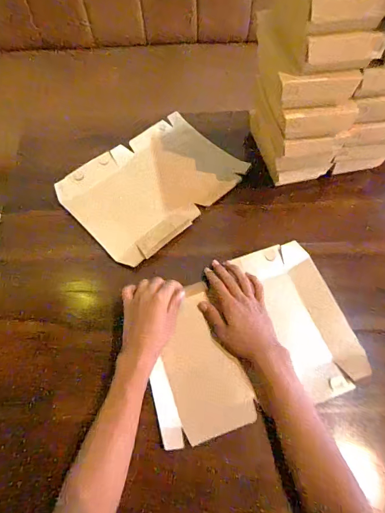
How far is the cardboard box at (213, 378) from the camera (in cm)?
55.8
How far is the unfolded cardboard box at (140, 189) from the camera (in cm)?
68.9
